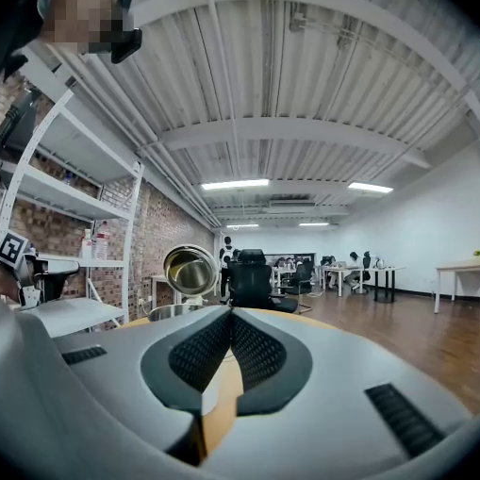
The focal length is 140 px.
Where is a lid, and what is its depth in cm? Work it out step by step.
Location: (188, 272)
Endpoints: (164, 271), (217, 271)
Span in pixels = 217 - 164 = 53 px
Real span ≈ 11.5 cm
Distance from the camera = focal length · real span / span in pixels = 140 · 11.5 / 53 = 30.4 cm
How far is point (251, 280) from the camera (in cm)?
172.3
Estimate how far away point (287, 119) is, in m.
1.488
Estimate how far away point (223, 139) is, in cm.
161.9
